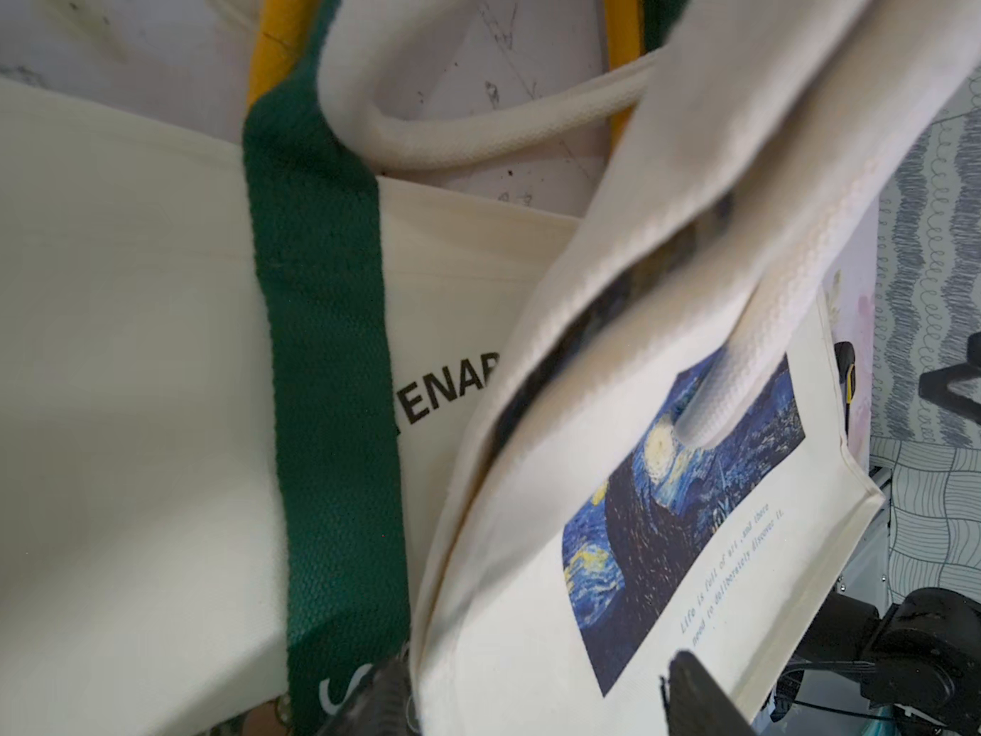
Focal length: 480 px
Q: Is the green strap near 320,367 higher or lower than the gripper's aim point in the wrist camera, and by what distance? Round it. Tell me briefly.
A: The green strap near 320,367 is 0.04 m up.
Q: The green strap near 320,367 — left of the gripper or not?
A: Yes.
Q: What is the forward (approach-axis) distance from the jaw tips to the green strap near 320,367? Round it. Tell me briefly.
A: 0.07 m from the fingertips.
